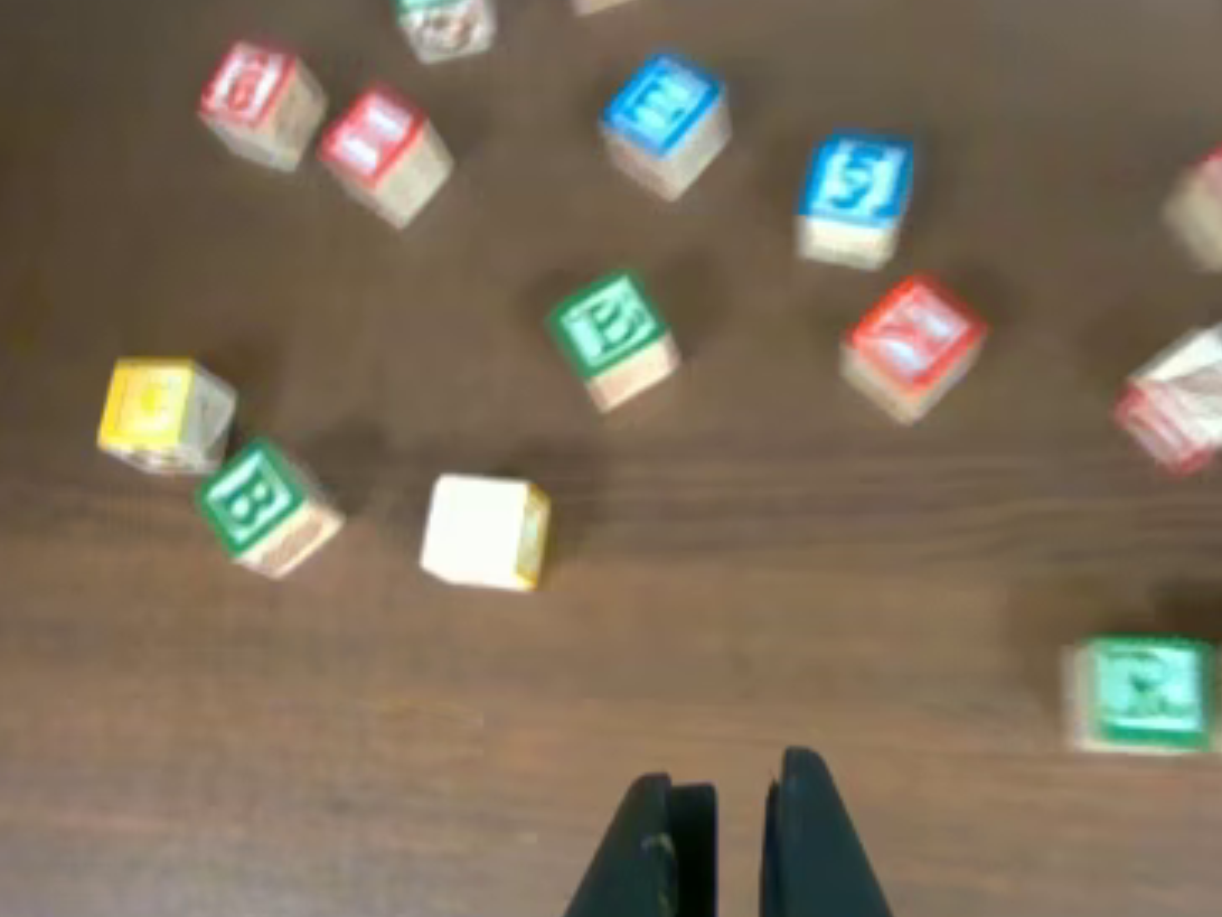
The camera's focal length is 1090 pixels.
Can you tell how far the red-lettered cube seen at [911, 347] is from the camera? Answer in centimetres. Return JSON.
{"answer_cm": 34.6}
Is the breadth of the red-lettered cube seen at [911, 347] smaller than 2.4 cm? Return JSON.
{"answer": false}
